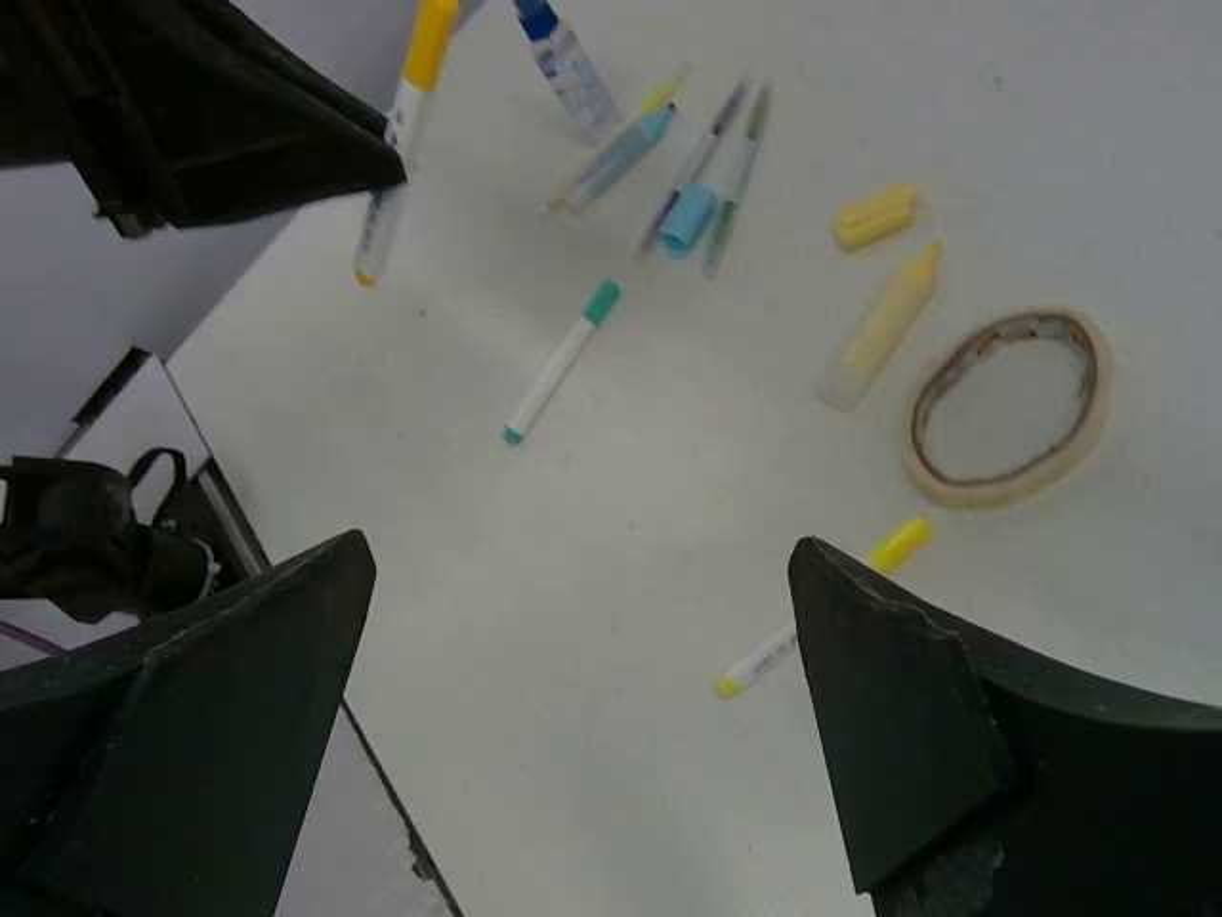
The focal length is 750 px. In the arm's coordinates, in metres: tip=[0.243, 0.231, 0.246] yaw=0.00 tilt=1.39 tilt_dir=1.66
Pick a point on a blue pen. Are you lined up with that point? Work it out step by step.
Blue pen: at (625, 151)
Spot straight below the gripper: (826, 722)
Error right in the picture ≈ -0.085 m
Error up in the picture ≈ 0.387 m
Picture right, in the arm's axes = (cos(yaw), sin(yaw)) = (cos(0.00), sin(0.00)) = (1.000, 0.000)
Picture up, in the arm's axes = (-sin(yaw), cos(yaw)) = (0.000, 1.000)
Move = error right × picture right + error up × picture up = -0.085 × (1.000, 0.000) + 0.387 × (0.000, 1.000) = (-0.085, 0.387) m
Target = tip + move = (0.243, 0.231) + (-0.085, 0.387) = (0.158, 0.618) m
Distance to move = √((-0.085)² + 0.387²) = 0.396 m
Lined up (within 0.02 m)? 0.396 ≥ 0.02, so no
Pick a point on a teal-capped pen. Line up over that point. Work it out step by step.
Teal-capped pen: at (757, 123)
Spot straight below the gripper: (826, 722)
Error right in the picture ≈ 0.008 m (measured parallel to the ground, though from here the point appears left of the landing spot)
Error up in the picture ≈ 0.372 m
Picture right, in the arm's axes = (cos(yaw), sin(yaw)) = (cos(0.00), sin(0.00)) = (1.000, 0.000)
Picture up, in the arm's axes = (-sin(yaw), cos(yaw)) = (0.000, 1.000)
Move = error right × picture right + error up × picture up = 0.008 × (1.000, 0.000) + 0.372 × (0.000, 1.000) = (0.008, 0.372) m
Target = tip + move = (0.243, 0.231) + (0.008, 0.372) = (0.251, 0.603) m
Distance to move = √(0.008² + 0.372²) = 0.372 m
Lined up already (within 0.02 m)? 0.372 ≥ 0.02, so no
